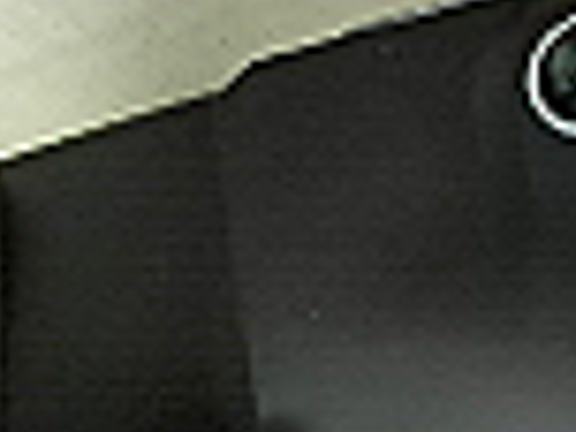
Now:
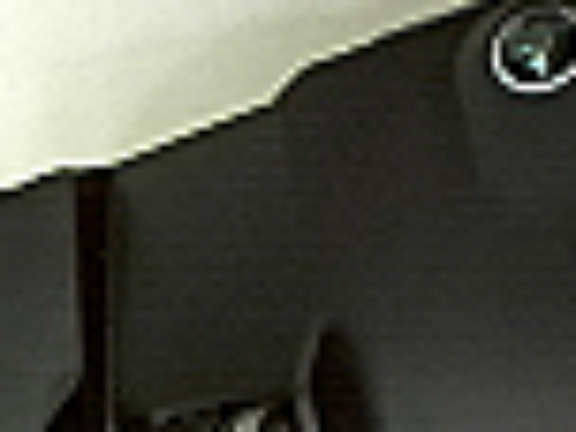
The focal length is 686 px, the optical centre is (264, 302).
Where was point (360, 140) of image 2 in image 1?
[334, 178]
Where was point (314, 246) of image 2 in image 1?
[266, 326]
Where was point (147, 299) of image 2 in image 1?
[41, 351]
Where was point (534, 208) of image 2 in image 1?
out of view
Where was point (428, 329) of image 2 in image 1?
out of view
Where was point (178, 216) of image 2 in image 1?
[82, 239]
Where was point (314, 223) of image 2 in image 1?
[267, 293]
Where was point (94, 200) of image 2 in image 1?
out of view
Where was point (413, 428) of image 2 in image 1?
out of view
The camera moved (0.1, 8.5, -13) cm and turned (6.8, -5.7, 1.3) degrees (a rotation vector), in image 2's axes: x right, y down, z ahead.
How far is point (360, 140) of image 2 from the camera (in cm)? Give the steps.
In image 1: (334, 178)
Lens distortion: small
Without the rotation = (334, 178) rotated by (-6.8, 5.7, -1.3) degrees = (401, 257)
Disparity in y = 257 - 140 = 117 px
Pixels from centre = 257 - 302 = -45 px
Depth = (focal length * move down - pixels from centre * move ahead) / disparity = (686 * 8.5 - (-45) * (-13)) / 117 = (5831 - 585) / 117 = 5246 / 117 = 44.8 cm
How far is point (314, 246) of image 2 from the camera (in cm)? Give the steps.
In image 1: (266, 326)
Lens distortion: small
Without the rotation = (266, 326) rotated by (-6.8, 5.7, -1.3) degrees = (336, 408)
Disparity in y = 408 - 246 = 162 px
Pixels from centre = 408 - 302 = 106 px
Depth = (focal length * move down - pixels from centre * move ahead) / disparity = (686 * 8.5 - 106 * (-13)) / 162 = (5831 - (-1378)) / 162 = 7209 / 162 = 44.5 cm
